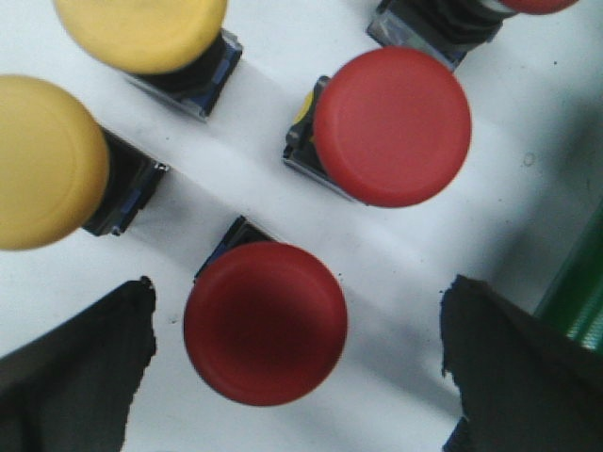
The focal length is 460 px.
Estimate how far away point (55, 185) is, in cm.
10.0
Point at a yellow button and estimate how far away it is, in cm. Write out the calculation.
Position in the image: (53, 146)
Endpoints: (54, 86), (54, 240)
Apparent span = 240 - 86 = 154 px
True span: about 3.3 cm
Distance = focal length * true span / apparent span = 460 * 3.3 / 154 = 9.9 cm
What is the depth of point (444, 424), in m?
0.191
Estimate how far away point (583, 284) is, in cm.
12.7
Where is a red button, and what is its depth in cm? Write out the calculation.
Position in the image: (267, 317)
Endpoints: (265, 242), (265, 405)
Apparent span = 405 - 242 = 163 px
True span: about 3.7 cm
Distance = focal length * true span / apparent span = 460 * 3.7 / 163 = 10.4 cm
